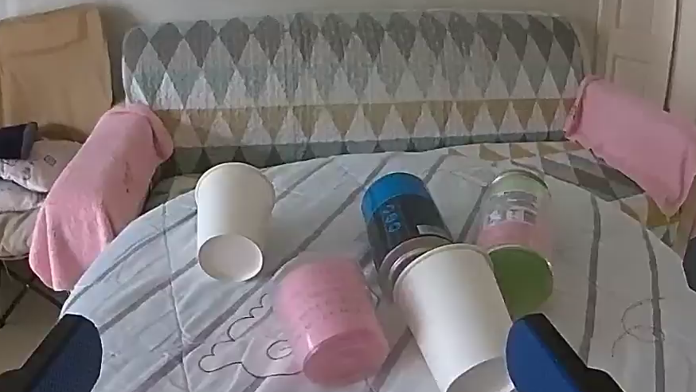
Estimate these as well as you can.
Prompt: If the pink cup at (322, 297) were pulled directly toward the white paper cup at (451, 300), would it move to the left or right in the image?
Response: right

Prompt: Camera's view: is leftward or rightward the way to push the white paper cup at (451, 300) so it ends up touching the pink cup at (322, 297)?
Response: leftward

